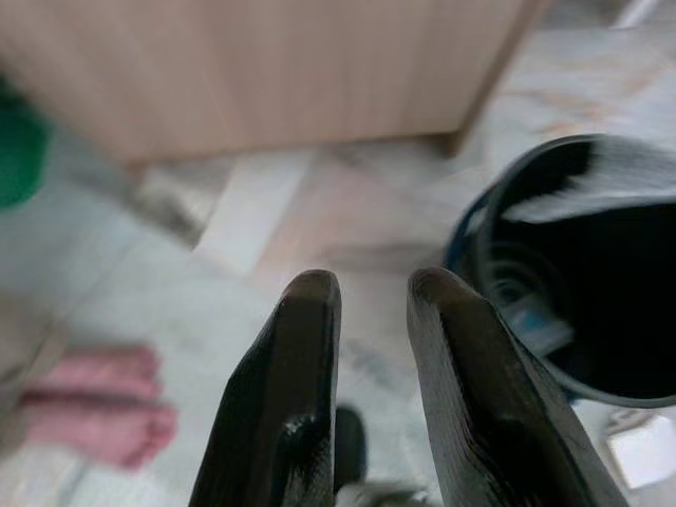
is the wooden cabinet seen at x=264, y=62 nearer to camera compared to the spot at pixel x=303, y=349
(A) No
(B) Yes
A
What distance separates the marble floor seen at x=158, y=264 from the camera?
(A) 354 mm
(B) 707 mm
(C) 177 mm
B
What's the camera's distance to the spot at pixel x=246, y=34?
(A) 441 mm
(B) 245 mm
A
